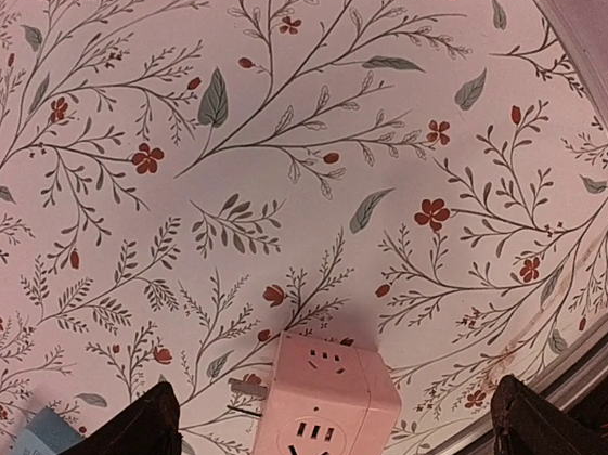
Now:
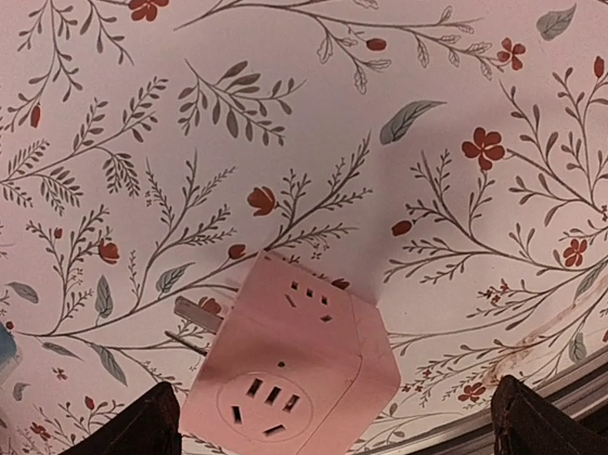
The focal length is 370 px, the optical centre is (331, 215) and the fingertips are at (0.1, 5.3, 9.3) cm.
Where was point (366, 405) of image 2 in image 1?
[382, 425]
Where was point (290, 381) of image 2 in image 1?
[325, 418]
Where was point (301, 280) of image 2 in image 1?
[317, 347]
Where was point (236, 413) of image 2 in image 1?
[293, 450]
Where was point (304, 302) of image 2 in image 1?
[322, 363]
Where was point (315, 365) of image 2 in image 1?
[340, 405]
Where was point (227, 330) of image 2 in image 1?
[273, 395]
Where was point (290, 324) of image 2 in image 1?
[316, 381]
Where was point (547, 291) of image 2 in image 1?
[514, 306]
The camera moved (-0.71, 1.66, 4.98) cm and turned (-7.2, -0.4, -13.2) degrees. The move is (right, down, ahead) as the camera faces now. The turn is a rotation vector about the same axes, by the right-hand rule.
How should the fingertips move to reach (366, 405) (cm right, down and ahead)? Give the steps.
In image 1: (382, 425)
Lens distortion: too large to triangulate
Depth by eye ≈ 10.6 cm
Right of the camera ≈ 1.1 cm
Down from the camera ≈ 6.0 cm
Offset = (right, down, depth) - fingertips = (1.1, 6.0, 10.6) - (0.1, 5.3, 9.3) = (1.0, 0.7, 1.3) cm
Between the fingers? maybe
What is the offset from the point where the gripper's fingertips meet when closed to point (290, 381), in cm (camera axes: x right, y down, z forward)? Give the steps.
In image 1: (325, 418)
Lens distortion: too large to triangulate
Depth by eye ≈ 10.3 cm
Right of the camera ≈ -1.2 cm
Down from the camera ≈ 5.0 cm
Offset = (right, down, depth) - fingertips = (-1.2, 5.0, 10.3) - (0.1, 5.3, 9.3) = (-1.3, -0.3, 1.0) cm
Between the fingers? maybe
